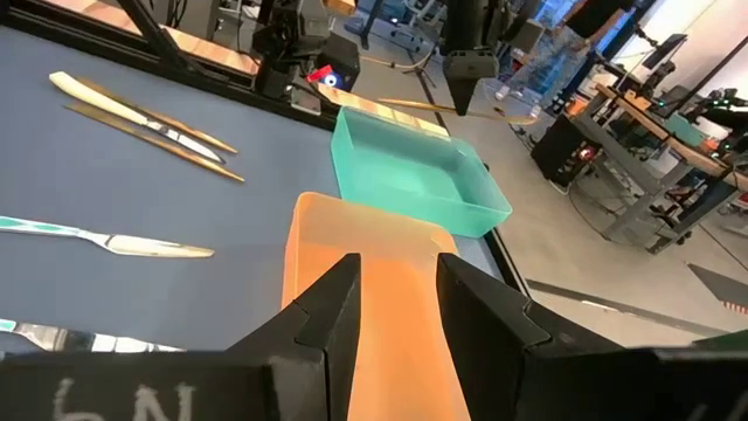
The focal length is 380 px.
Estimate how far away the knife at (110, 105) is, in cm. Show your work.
True size ≈ 21.8 cm
Edge pixels: (51, 75), (221, 163)
Size in pixels = √((221 - 51)² + (163 - 75)²) = 191 px
Distance = focal length × true size / size in pixels = 380 × 21.8 / 191 = 43.4 cm
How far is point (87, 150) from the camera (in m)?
0.395
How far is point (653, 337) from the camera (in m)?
2.204
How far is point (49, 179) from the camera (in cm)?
35.0
